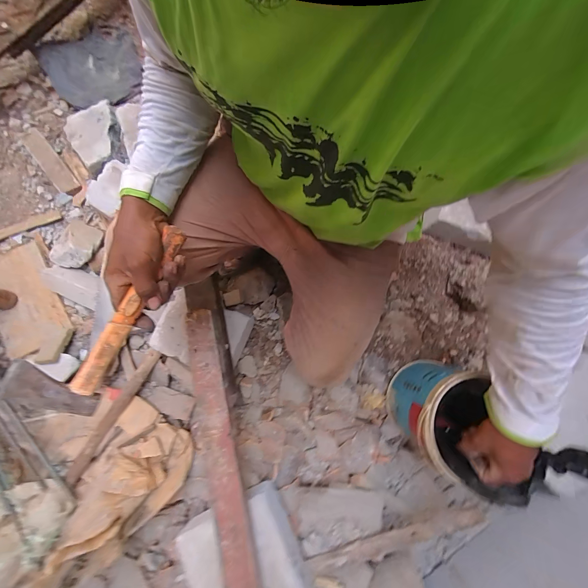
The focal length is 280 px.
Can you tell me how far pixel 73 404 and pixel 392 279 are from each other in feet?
2.090

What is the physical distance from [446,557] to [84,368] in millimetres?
837

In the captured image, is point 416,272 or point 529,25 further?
point 416,272

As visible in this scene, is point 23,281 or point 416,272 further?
point 23,281

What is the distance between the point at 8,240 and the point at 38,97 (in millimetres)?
575

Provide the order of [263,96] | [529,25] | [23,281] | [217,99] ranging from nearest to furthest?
1. [529,25]
2. [263,96]
3. [217,99]
4. [23,281]

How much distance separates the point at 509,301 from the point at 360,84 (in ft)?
1.051

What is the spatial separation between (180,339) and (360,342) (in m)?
0.421

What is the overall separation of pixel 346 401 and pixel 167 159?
1.892ft

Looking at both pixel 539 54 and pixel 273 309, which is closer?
pixel 539 54

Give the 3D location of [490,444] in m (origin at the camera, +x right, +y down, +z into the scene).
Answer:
(0.278, 0.213, 0.402)

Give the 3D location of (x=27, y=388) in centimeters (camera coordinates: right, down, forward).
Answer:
(-29.5, 10.4, 31.5)

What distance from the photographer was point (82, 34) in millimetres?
1147

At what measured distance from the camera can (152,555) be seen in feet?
2.153

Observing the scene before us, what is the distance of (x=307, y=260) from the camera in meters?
0.487

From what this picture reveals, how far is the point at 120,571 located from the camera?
26.89 inches

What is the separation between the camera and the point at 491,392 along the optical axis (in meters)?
0.410

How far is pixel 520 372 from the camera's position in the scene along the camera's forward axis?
14.28 inches

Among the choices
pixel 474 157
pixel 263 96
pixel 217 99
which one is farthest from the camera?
pixel 217 99

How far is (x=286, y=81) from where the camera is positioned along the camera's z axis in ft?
0.667

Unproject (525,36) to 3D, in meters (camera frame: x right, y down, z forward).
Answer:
(0.107, -0.120, 0.132)

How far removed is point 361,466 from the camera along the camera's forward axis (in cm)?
62.6

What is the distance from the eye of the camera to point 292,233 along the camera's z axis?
477 millimetres
